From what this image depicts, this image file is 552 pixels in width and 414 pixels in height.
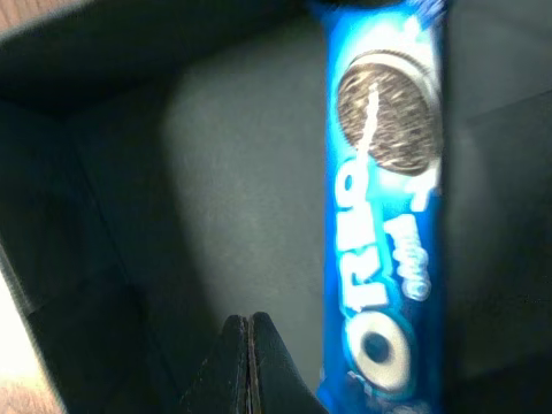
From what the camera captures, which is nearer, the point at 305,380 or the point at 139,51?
the point at 139,51

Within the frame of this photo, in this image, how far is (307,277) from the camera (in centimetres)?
18.2

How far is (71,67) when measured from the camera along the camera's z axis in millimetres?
128

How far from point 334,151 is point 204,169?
2.47 inches

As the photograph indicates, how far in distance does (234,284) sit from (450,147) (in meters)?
0.121

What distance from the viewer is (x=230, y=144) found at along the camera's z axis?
178 millimetres

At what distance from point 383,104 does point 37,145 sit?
0.453 feet

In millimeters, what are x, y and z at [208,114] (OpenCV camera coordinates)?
(-33, -45, 177)

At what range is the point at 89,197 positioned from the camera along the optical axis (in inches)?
6.67

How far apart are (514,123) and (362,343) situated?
123mm

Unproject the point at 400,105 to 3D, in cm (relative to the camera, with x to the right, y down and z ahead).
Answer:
(4.7, -3.9, 14.7)

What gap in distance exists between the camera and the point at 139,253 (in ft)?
0.584

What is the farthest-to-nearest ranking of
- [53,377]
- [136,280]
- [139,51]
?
[136,280] > [139,51] > [53,377]

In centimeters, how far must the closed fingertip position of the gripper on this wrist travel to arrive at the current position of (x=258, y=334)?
1.5

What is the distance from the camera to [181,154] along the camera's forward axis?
0.177 metres

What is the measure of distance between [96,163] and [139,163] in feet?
0.072

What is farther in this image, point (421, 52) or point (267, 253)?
point (267, 253)

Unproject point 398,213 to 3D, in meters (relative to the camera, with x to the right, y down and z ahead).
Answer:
(0.047, 0.002, 0.150)

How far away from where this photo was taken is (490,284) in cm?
18.6

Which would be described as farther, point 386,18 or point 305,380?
point 305,380

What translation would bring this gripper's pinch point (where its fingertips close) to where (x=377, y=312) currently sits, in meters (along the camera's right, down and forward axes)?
(0.049, 0.007, 0.057)

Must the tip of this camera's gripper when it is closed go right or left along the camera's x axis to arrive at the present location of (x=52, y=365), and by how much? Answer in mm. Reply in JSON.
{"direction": "left", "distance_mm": 60}

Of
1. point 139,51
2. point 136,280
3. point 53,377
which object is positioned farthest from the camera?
point 136,280

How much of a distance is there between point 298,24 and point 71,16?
0.107m

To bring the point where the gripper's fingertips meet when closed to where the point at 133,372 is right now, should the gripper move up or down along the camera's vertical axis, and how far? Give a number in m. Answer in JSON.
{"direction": "down", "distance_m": 0.035}

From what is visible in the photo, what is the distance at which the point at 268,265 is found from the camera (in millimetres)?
181

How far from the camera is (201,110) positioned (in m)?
0.177
